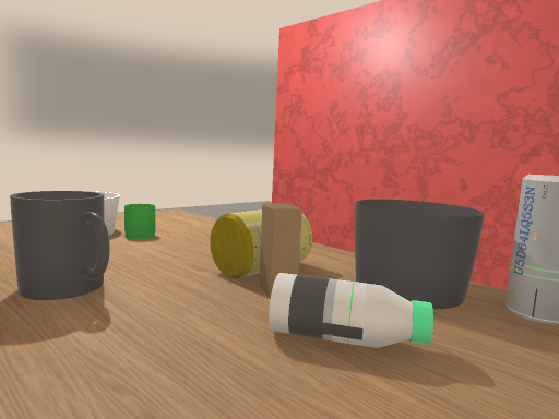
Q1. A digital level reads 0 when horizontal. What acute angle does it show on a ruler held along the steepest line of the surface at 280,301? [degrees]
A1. 67

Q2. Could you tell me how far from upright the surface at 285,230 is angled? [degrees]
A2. 0

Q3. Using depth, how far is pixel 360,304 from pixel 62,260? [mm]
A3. 265

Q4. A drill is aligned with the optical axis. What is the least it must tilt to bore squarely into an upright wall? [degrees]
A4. 8

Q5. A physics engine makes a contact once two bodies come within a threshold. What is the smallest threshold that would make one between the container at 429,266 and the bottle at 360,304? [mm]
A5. 67

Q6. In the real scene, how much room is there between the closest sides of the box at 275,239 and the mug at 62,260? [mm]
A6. 145

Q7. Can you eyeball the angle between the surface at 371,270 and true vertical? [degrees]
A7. 6

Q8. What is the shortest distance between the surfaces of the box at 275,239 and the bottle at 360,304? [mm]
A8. 40

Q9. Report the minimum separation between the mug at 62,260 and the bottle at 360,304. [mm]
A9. 157

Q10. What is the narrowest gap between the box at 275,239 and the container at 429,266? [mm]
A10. 69

